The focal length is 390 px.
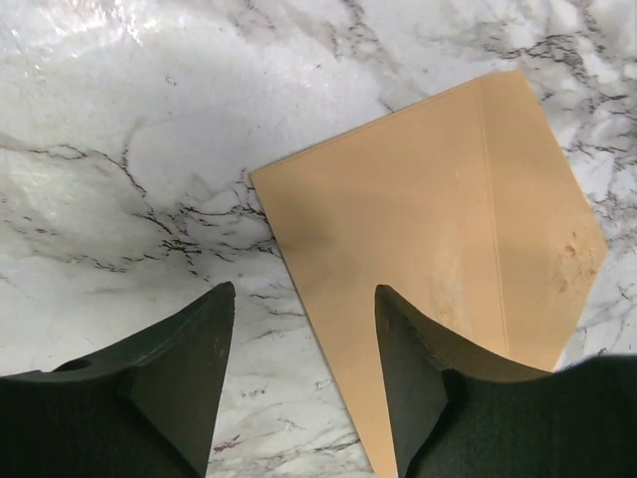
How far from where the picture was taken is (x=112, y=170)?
0.134 metres

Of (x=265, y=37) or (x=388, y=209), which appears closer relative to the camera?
(x=265, y=37)

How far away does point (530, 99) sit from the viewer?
18.8 centimetres

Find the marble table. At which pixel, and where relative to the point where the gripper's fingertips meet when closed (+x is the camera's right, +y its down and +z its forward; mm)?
(149,44), offset (-49, -83, -25)

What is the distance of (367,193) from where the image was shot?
0.565 feet

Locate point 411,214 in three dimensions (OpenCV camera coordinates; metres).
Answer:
(0.042, -0.014, 0.184)

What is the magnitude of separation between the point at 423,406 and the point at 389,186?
113mm

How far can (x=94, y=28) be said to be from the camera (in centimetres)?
11.8

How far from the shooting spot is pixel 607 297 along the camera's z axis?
28.0cm

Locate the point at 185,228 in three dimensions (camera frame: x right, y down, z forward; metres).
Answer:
(-0.053, -0.006, 0.151)

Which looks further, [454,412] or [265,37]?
[265,37]

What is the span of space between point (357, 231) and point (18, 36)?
0.442 ft

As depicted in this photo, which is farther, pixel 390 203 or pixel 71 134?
pixel 390 203

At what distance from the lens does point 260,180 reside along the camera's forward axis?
153 mm

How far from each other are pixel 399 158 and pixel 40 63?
13.2cm

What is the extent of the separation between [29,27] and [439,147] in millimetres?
154

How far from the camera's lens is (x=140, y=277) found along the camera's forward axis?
0.151 m

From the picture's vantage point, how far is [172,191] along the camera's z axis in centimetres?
14.4
